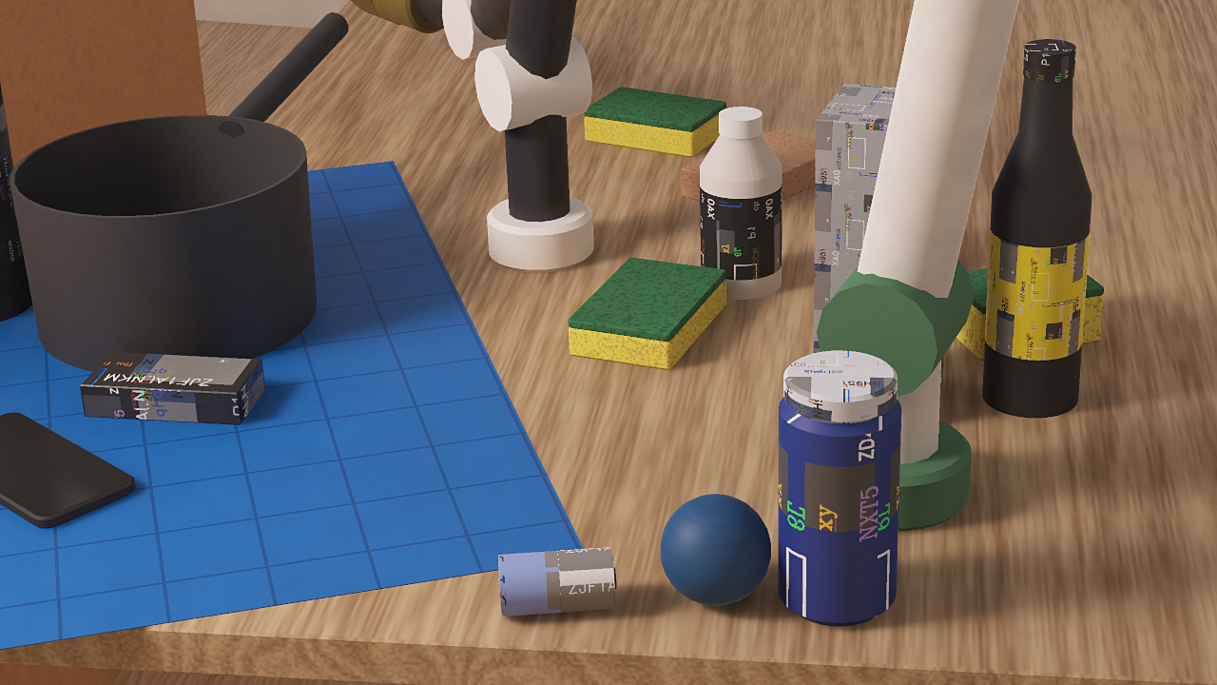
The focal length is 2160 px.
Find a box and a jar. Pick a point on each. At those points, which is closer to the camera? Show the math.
Box: pixel (173, 388), depth: about 137.3 cm
Jar: pixel (839, 487), depth: about 110.0 cm
Depths: 110.0 < 137.3
Closer: jar
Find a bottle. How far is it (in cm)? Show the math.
Pixel: (742, 206)
Opposite edges: (740, 107), (740, 299)
Span in the image = 299 - 107 = 192 px
Real span: about 13.5 cm
Depth = focal length * real span / span in the image = 2160 * 13.5 / 192 = 151.9 cm
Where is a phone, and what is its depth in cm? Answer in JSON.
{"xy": [52, 475], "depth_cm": 130.4}
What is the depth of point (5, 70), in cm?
223.7
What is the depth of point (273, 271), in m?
1.455
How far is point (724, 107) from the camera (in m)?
1.823
